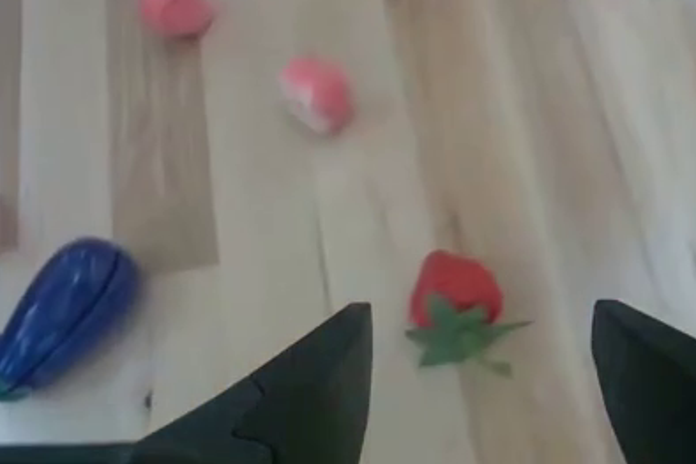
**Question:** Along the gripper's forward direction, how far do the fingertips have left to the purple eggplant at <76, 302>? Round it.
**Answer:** about 9 cm

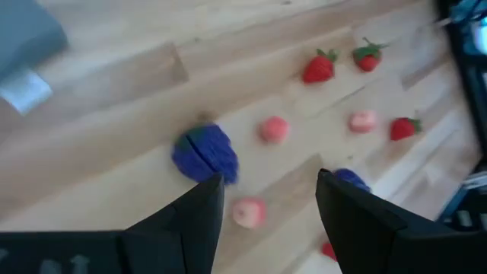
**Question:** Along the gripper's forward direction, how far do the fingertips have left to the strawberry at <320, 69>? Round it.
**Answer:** about 20 cm

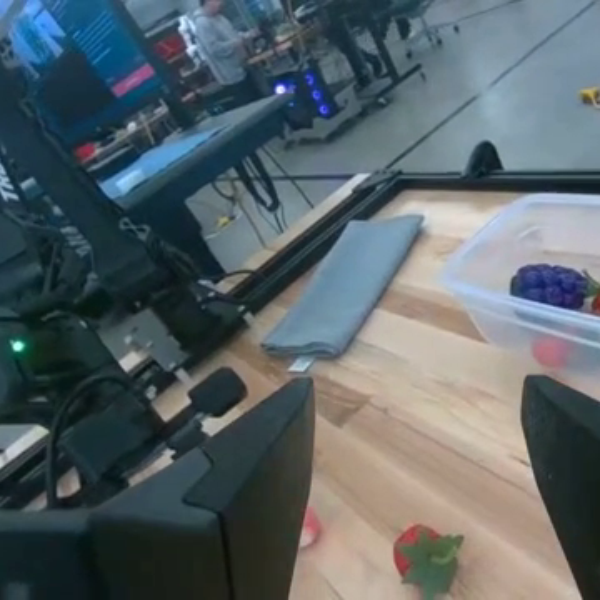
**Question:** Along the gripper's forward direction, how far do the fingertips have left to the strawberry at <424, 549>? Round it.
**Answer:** about 15 cm

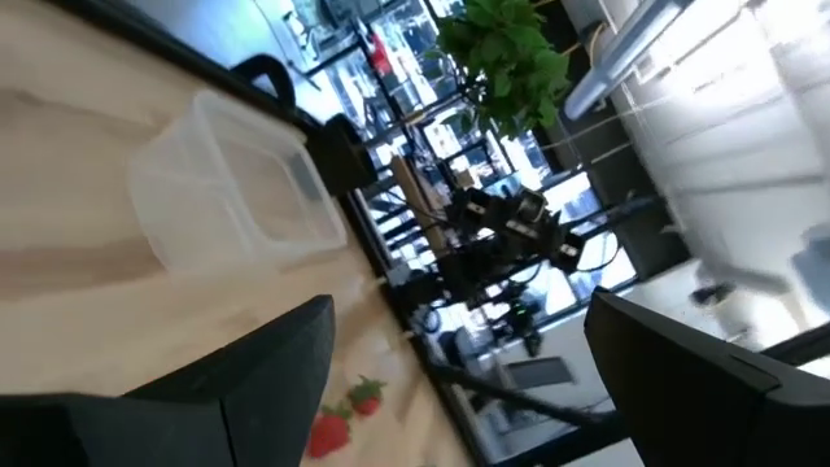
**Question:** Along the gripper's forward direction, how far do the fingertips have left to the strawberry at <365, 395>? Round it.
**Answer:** about 27 cm

